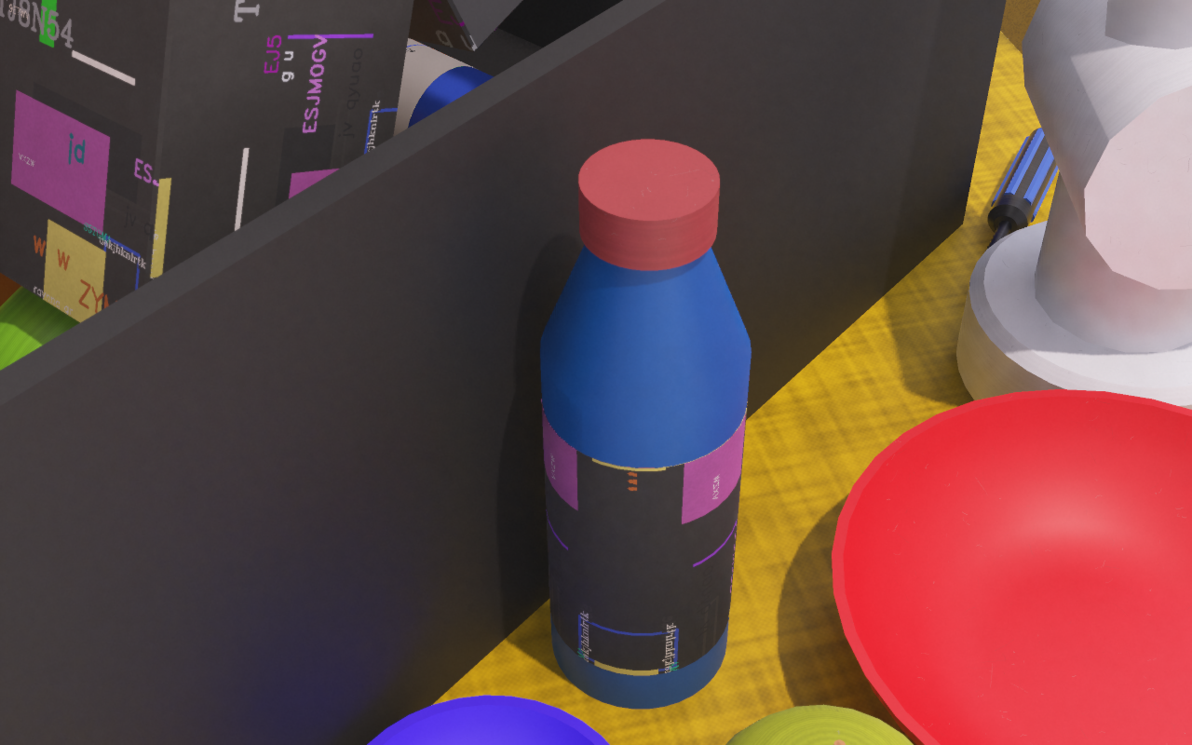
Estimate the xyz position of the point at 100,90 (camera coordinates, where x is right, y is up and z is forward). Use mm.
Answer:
(-101, 57, 309)

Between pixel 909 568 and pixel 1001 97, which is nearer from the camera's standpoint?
pixel 909 568

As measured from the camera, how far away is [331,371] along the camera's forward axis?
31.3 centimetres

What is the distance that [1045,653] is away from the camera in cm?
41.6

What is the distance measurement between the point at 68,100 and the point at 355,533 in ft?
0.37

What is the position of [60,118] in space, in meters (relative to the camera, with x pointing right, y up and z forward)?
(-0.113, 0.053, 0.320)

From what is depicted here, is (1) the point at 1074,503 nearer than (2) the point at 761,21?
No

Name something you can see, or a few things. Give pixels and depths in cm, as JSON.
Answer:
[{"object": "bottle", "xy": [643, 431], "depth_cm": 33.8}]

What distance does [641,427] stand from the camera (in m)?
0.34

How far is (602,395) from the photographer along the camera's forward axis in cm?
33.6

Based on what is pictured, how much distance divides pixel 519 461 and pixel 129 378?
137 mm

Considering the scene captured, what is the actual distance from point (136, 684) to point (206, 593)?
23 mm

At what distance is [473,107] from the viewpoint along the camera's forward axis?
315 millimetres

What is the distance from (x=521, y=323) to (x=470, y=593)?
3.18 inches

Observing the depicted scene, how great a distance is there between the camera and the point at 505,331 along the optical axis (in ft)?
1.17

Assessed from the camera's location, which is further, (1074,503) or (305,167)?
(1074,503)

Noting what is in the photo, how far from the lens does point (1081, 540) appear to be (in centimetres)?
44.4

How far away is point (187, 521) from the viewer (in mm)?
298
